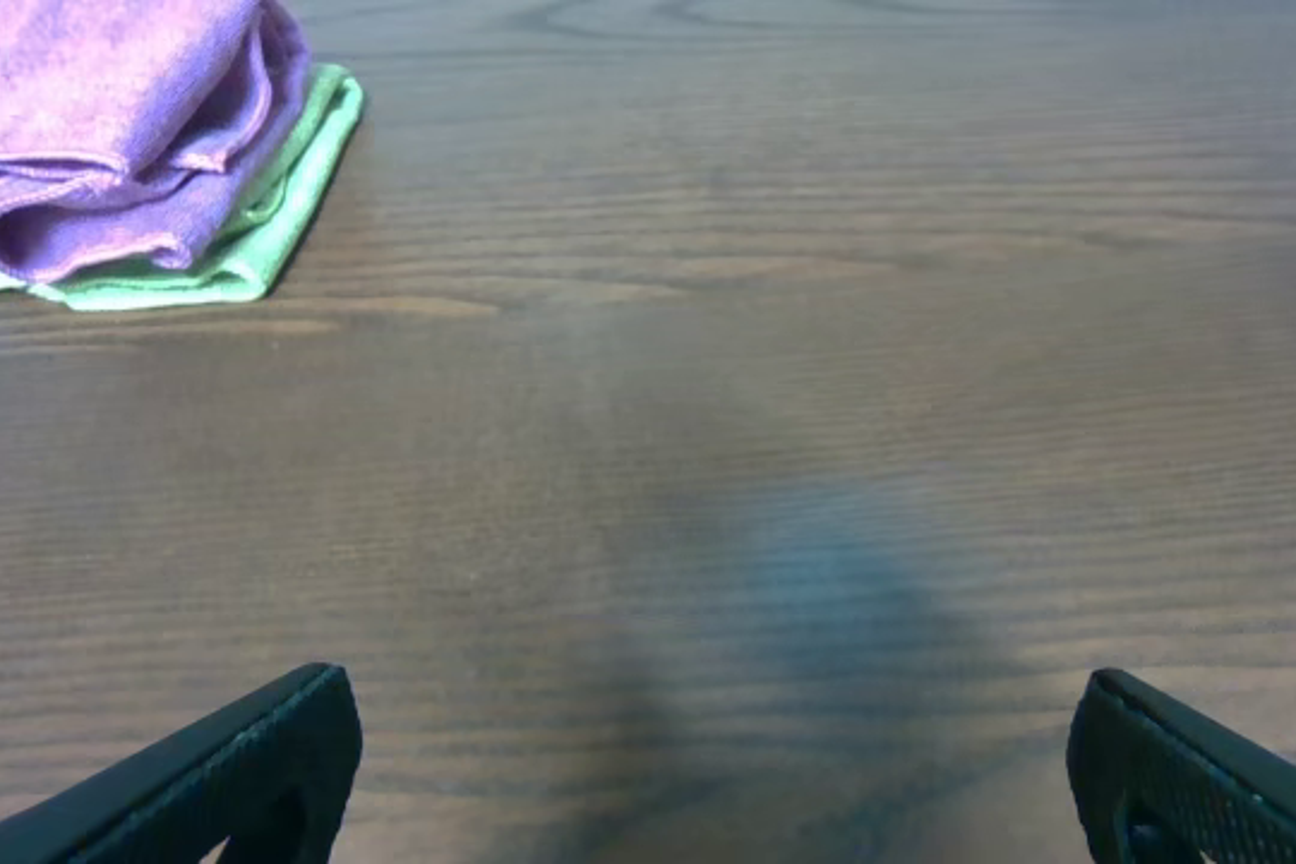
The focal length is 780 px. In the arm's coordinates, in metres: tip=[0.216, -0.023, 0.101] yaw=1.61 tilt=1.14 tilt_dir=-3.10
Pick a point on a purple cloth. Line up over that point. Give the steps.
Purple cloth: at (121, 118)
Going straight down, the gripper lands: below the image
Error right in the image ≈ -0.197 m
Error up in the image ≈ 0.211 m
Image right, in the arm's axes = (cos(yaw), sin(yaw)) = (cos(1.61), sin(1.61)) = (-0.039, 0.999)
Image up, in the arm's axes = (-sin(yaw), cos(yaw)) = (-0.999, -0.039)
Move = error right × image right + error up × image up = -0.197 × (-0.039, 0.999) + 0.211 × (-0.999, -0.039) = (-0.203, -0.205) m
Goal = tip + move = (0.216, -0.023) + (-0.203, -0.205) = (0.013, -0.228) m
Distance to move = √((-0.203)² + (-0.205)²) = 0.289 m
Lined up to begin with (within 0.02 m)? 0.289 ≥ 0.02, so no
